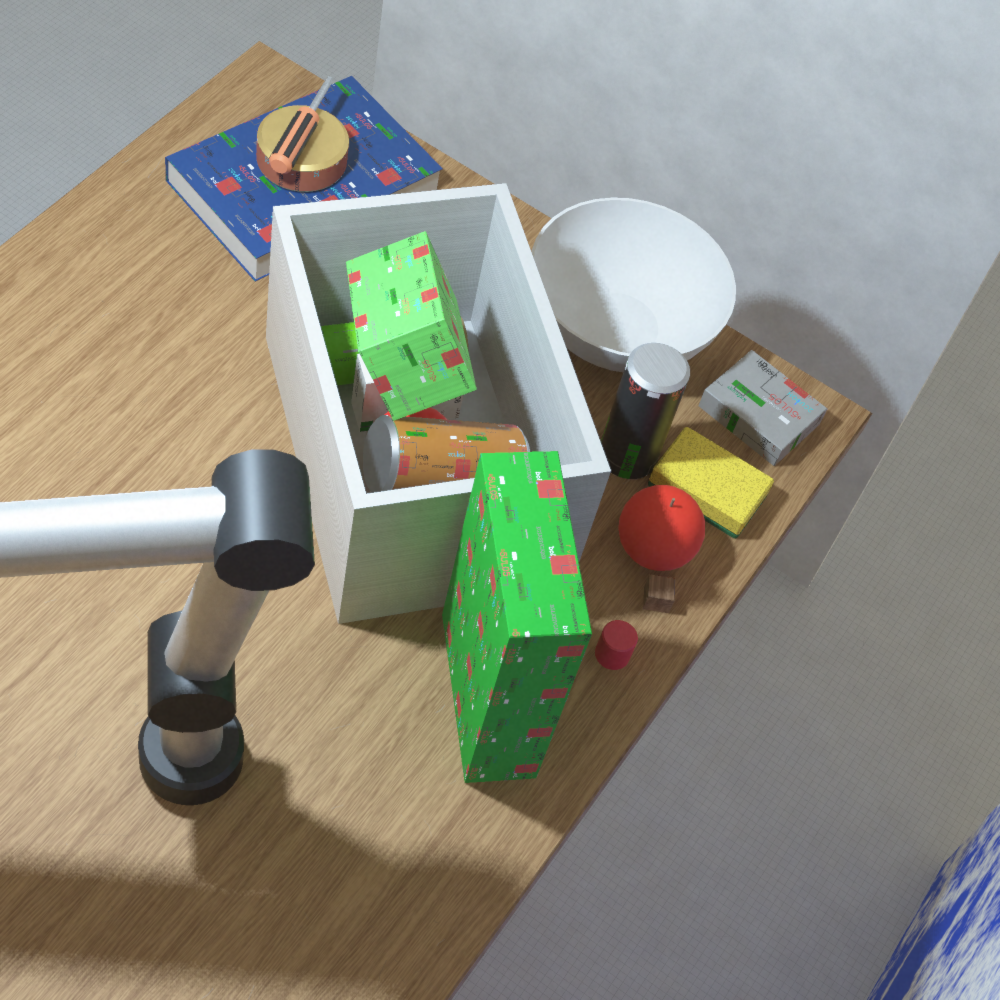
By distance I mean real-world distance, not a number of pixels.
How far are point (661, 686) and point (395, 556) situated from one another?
251mm

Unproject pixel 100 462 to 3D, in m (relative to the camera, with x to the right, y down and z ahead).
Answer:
(-0.336, -0.032, 1.461)

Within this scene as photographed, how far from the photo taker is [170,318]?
5.105ft

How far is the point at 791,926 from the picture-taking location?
6.539 feet

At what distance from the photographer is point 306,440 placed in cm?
142.8

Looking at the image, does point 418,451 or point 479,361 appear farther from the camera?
point 479,361

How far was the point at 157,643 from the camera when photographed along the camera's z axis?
1195 millimetres

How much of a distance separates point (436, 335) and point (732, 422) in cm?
36.7

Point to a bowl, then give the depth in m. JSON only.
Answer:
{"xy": [632, 280], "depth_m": 1.651}

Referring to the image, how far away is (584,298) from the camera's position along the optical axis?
163.5 centimetres

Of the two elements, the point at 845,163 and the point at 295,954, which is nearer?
the point at 295,954

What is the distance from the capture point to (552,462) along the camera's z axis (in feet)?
4.070

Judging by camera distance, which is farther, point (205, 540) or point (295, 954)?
point (295, 954)

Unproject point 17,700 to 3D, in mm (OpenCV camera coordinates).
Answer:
(-369, 153, 1330)

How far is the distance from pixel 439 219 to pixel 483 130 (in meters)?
0.598

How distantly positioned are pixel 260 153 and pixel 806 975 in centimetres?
108.8

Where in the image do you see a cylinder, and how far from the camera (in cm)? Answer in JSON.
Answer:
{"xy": [616, 644], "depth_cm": 139.7}

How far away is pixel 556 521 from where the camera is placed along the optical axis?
1213mm

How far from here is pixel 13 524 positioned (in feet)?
3.411
